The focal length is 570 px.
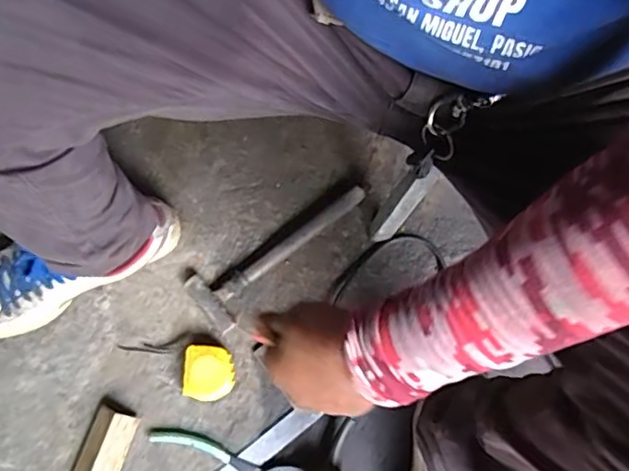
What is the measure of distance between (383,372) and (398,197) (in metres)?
0.395

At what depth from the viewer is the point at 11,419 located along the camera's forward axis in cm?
71.6

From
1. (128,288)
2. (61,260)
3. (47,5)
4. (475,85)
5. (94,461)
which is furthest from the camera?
(128,288)

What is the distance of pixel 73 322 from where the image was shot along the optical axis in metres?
0.737

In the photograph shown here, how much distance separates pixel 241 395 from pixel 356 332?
0.424 meters

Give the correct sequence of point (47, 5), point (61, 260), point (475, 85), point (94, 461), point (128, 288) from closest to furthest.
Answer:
point (47, 5) < point (475, 85) < point (61, 260) < point (94, 461) < point (128, 288)

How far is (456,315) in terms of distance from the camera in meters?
0.304

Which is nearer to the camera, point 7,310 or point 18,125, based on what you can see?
point 18,125

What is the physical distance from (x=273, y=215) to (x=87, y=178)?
32.2 centimetres

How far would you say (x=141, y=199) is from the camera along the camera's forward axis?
0.641 metres

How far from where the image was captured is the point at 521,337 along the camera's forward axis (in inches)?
11.41

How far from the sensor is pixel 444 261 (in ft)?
2.501

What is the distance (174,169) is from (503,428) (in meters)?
0.525

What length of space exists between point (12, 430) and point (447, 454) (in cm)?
52.9

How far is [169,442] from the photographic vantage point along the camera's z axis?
2.306ft

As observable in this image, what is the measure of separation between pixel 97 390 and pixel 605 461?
1.941ft

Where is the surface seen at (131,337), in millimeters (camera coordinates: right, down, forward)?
(-235, 130, 735)

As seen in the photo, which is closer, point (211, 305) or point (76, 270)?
point (76, 270)

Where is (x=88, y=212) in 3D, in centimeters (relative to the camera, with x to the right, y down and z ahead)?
(-20.8, -2.1, 52.8)

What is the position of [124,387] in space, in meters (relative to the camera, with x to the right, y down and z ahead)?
(-0.239, 0.192, 0.722)

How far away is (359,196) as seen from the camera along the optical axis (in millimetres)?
755

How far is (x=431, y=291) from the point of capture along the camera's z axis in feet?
1.045

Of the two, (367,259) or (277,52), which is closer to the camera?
(277,52)
